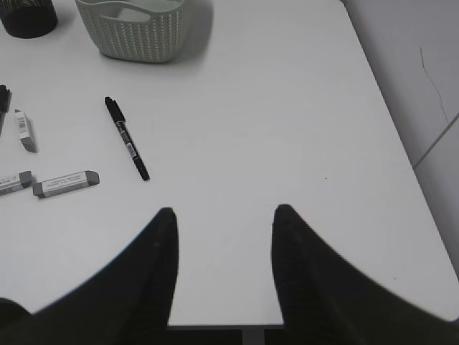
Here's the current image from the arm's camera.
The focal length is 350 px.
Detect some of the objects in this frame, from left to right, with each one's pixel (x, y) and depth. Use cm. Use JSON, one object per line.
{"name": "black mesh cup", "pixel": [21, 19], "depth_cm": 51.5}
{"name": "black marker pen", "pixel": [117, 115], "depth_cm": 44.1}
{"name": "gray plastic basket", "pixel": [149, 31], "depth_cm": 46.3}

